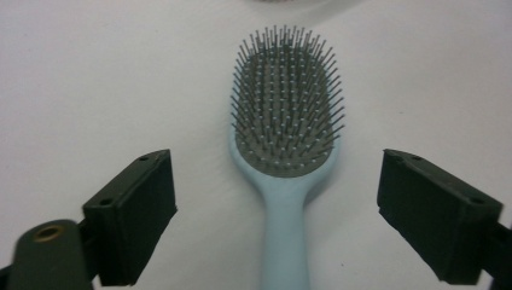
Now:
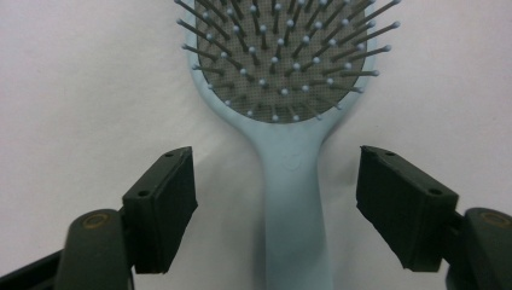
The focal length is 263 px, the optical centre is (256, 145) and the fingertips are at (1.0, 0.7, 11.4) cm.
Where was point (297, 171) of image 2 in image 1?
[290, 208]
